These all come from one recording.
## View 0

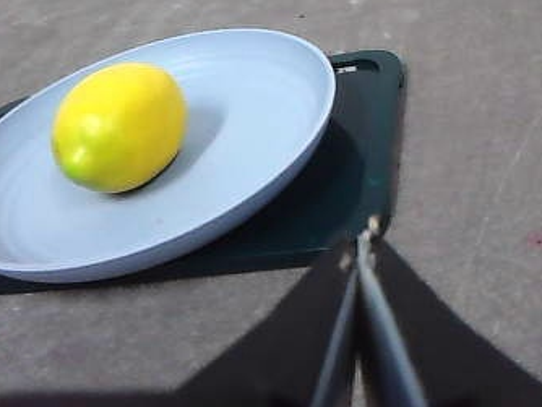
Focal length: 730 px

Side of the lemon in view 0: left.
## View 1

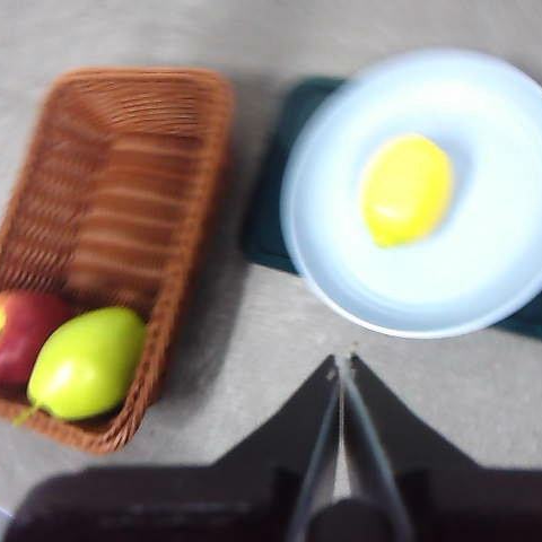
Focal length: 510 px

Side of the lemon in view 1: right.
